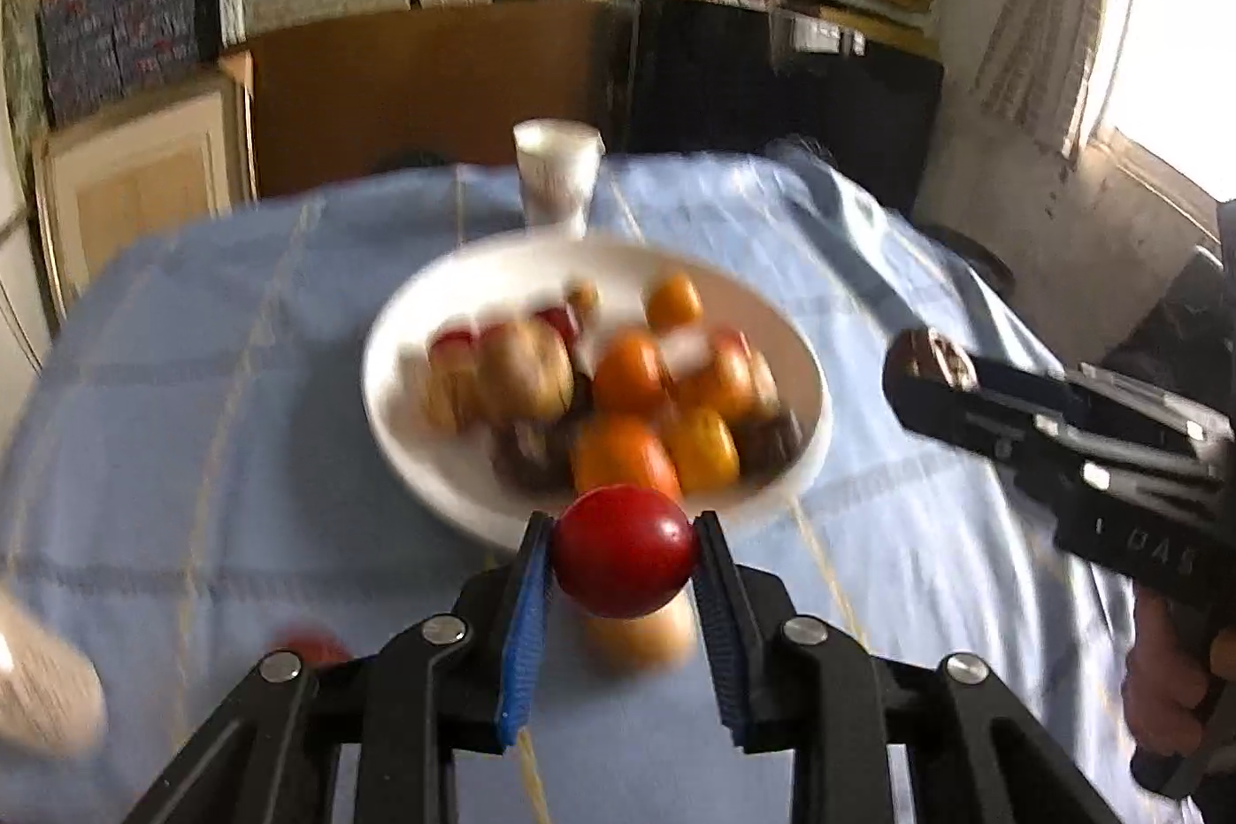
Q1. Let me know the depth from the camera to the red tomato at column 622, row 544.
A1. About 104 mm.

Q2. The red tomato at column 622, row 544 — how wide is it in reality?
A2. Probably around 28 mm.

